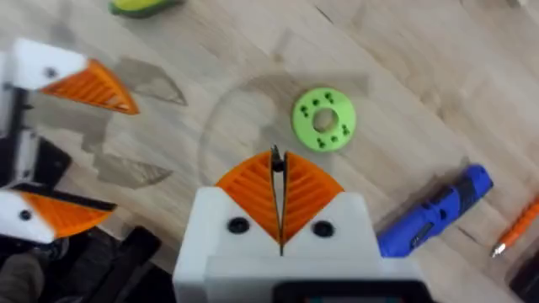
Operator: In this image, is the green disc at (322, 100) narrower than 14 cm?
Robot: yes
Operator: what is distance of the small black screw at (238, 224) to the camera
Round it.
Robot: 14 cm
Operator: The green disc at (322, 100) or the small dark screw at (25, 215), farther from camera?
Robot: the green disc
